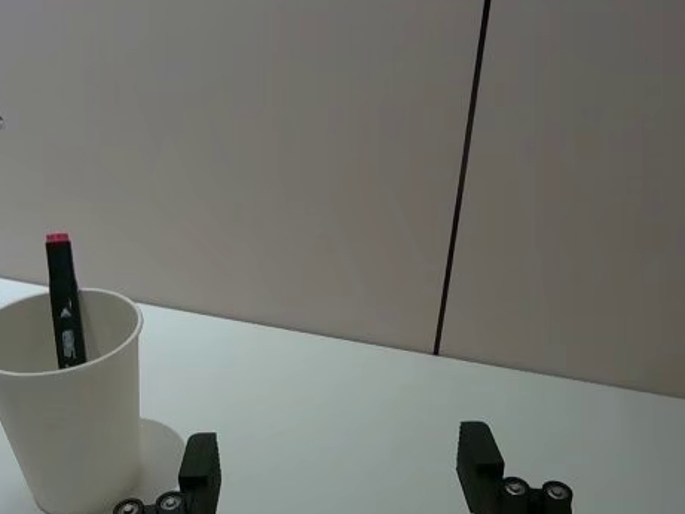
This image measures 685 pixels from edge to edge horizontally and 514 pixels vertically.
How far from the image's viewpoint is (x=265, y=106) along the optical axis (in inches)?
17.82

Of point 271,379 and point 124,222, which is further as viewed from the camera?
point 124,222

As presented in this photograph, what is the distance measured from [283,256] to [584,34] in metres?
0.278

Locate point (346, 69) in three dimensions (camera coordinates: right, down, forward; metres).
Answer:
(0.003, -0.136, 0.427)

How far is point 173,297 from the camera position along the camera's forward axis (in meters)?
0.549

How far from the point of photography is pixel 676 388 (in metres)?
0.468

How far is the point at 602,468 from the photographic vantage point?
398 millimetres

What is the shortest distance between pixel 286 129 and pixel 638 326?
0.311 metres

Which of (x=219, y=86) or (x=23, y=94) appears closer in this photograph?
(x=219, y=86)

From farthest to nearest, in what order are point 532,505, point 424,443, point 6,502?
point 424,443
point 6,502
point 532,505

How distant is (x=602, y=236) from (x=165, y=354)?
35.6cm

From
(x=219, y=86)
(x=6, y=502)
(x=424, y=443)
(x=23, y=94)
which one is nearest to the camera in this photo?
(x=6, y=502)

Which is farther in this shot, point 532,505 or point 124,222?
point 124,222

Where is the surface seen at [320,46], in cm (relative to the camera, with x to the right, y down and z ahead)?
(-1.6, -15.1, 42.5)

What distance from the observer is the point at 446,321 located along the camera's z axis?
1.617 feet

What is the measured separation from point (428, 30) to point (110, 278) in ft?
1.198

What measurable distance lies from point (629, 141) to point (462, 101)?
0.115 metres

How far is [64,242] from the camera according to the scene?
338 millimetres

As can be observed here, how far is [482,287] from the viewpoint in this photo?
1.550 feet

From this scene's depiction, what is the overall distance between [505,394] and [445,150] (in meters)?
0.196

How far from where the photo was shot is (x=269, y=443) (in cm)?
40.1

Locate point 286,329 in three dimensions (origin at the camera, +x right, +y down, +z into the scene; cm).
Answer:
(-5.2, 6.6, 53.2)

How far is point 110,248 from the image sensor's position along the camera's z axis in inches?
21.37
